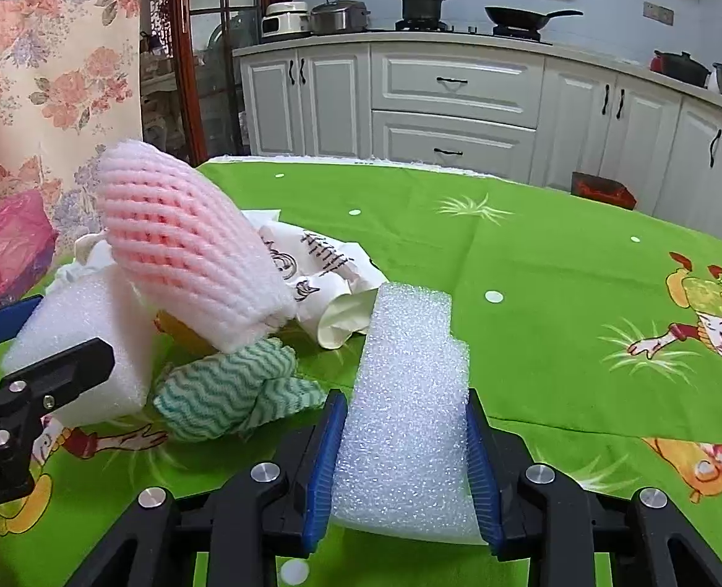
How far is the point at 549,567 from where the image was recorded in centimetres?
4.6

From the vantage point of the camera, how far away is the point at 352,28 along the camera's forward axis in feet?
5.39

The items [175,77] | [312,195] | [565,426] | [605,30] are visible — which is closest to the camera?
[565,426]

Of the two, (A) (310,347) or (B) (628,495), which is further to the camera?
(A) (310,347)

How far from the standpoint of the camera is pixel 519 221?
320 mm

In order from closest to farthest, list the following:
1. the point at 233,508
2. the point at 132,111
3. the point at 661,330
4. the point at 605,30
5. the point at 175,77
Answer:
the point at 233,508, the point at 661,330, the point at 132,111, the point at 605,30, the point at 175,77

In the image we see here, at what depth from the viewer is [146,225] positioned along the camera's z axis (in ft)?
0.42

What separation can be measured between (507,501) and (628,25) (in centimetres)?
220.6

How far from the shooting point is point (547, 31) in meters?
1.42

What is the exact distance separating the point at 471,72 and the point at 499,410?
5.039 feet

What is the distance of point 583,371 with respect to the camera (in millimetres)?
184

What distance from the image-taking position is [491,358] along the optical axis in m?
0.20

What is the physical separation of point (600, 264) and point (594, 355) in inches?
4.36

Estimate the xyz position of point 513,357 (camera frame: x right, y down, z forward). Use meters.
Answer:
(0.084, 0.035, 0.197)

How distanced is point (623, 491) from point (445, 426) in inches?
4.34

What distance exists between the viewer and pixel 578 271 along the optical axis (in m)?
0.26

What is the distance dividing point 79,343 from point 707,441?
12.39 inches

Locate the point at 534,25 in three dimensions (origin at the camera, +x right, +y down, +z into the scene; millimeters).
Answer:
(713, -1190, 1235)

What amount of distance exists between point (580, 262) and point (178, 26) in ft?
6.72

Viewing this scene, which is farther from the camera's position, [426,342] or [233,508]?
[426,342]

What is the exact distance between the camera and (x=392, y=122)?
159.4 centimetres

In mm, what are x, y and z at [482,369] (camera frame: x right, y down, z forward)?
(64, 40, 193)

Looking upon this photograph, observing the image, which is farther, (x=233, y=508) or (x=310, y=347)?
(x=310, y=347)
